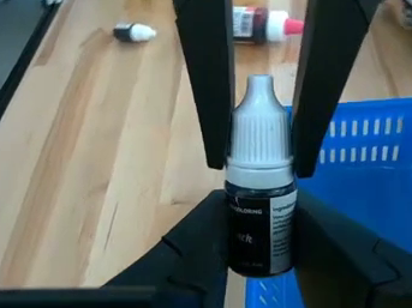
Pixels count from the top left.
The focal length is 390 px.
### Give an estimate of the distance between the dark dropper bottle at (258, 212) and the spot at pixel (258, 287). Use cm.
roughly 12.4 cm

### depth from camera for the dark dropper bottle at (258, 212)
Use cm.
roughly 9.0 cm

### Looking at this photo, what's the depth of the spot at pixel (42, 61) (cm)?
roughly 45.2 cm

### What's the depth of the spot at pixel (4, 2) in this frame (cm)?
roughly 251.3 cm

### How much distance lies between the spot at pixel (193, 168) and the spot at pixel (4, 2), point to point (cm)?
roughly 271.8 cm

